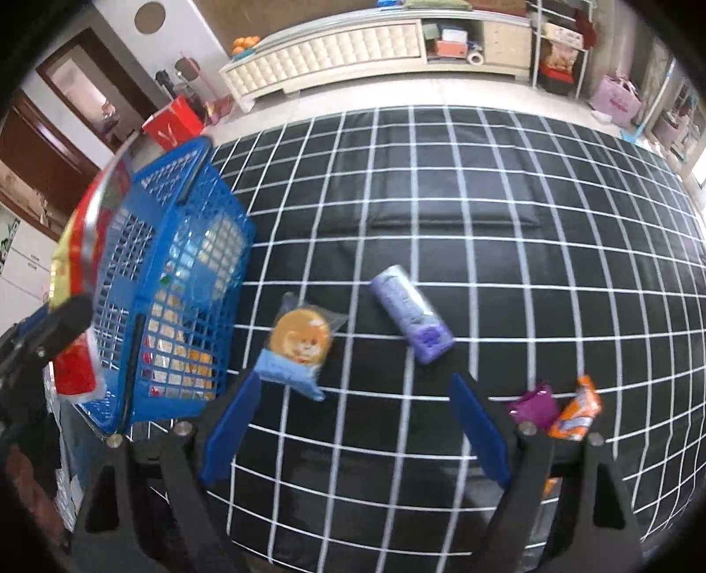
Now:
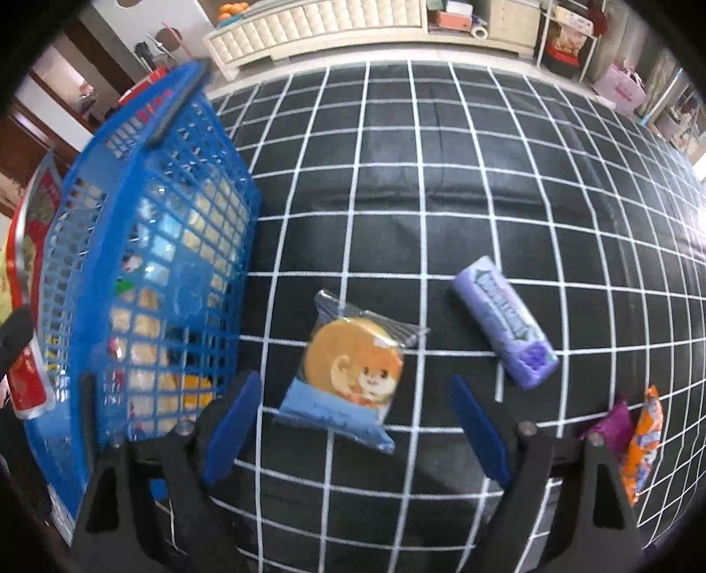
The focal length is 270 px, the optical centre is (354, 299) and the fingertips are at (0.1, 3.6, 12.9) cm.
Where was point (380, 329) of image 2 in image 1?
[317, 315]
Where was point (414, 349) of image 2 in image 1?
[344, 332]
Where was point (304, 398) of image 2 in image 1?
[267, 360]
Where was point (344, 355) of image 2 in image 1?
[292, 331]
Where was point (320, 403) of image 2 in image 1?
[276, 363]
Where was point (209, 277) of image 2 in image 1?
[214, 281]
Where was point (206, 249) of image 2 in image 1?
[213, 263]
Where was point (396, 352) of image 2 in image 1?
[322, 328]
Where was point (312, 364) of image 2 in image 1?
[274, 338]
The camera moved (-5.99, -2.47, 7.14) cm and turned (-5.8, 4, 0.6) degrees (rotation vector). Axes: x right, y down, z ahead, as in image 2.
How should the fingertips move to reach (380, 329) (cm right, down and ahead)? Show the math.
In image 1: (317, 315)
Lens distortion: small
Corrected for the turn = (317, 315) rotated by (5.8, -4, -0.6) degrees = (298, 288)
Shift in x = 298 - 380 = -82 px
Pixels from centre = 298 - 354 = -56 px
Depth = (focal length * move right - pixels from centre * move ahead) / shift = (270 * (-5.99) - (-56) * 7.14) / (-82) = (-1617.3 - (-399.84)) / (-82) = -1217.46 / (-82) = 14.8 cm
Right of the camera = (x - centre x) * depth / focal length = (380 - 354) * 14.8 / 270 = 1.4 cm
Down from the camera = (y - centre y) * depth / focal length = (329 - 299) * 14.8 / 270 = 1.6 cm
From the fingertips = (right, down, depth) - fingertips = (1.4, 1.6, 14.8) - (0.1, 3.6, 12.9) = (1.3, -2.0, 1.9) cm
If I closed now, would that point be between the fingertips? no
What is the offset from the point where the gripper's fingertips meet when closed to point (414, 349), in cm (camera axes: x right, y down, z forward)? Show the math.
In image 1: (344, 332)
Lens distortion: small
Corrected for the turn = (344, 332) rotated by (5.8, -4, -0.6) degrees = (325, 305)
Shift in x = 325 - 414 = -89 px
Pixels from centre = 325 - 354 = -29 px
Depth = (focal length * move right - pixels from centre * move ahead) / shift = (270 * (-5.99) - (-29) * 7.14) / (-89) = (-1617.3 - (-207.06)) / (-89) = -1410.24 / (-89) = 15.8 cm
Right of the camera = (x - centre x) * depth / focal length = (414 - 354) * 15.8 / 270 = 3.5 cm
Down from the camera = (y - centre y) * depth / focal length = (349 - 299) * 15.8 / 270 = 2.9 cm
From the fingertips = (right, down, depth) - fingertips = (3.5, 2.9, 15.8) - (0.1, 3.6, 12.9) = (3.4, -0.7, 2.9) cm
If I closed now, would that point be between the fingertips? no
